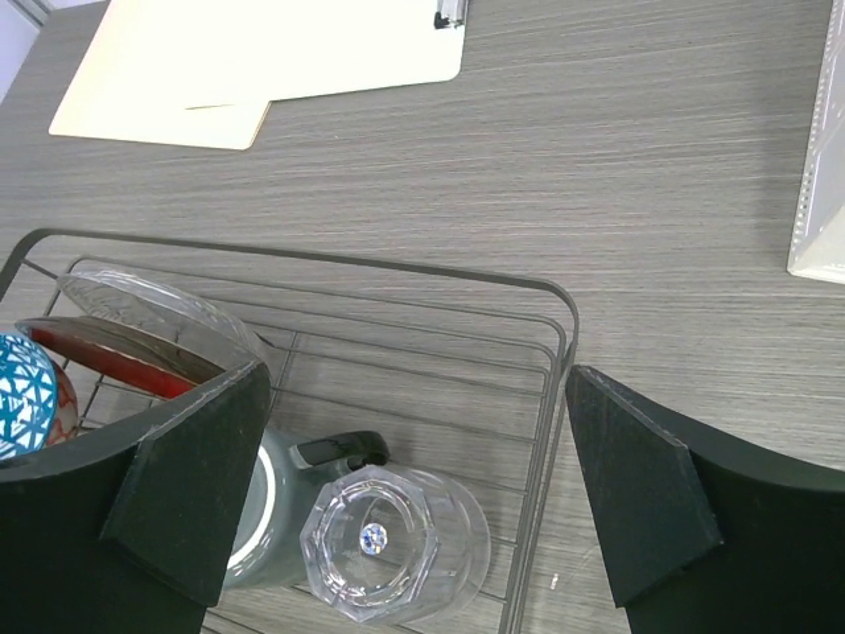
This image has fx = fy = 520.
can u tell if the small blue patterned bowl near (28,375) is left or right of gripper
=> The small blue patterned bowl near (28,375) lies to the gripper's left.
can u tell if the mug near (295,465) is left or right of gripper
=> The mug near (295,465) lies to the gripper's left.
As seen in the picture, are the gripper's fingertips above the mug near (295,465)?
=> Yes.
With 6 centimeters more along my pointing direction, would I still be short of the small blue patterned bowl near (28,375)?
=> yes
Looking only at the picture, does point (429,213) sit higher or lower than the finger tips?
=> In the picture, point (429,213) appears higher than the finger tips.
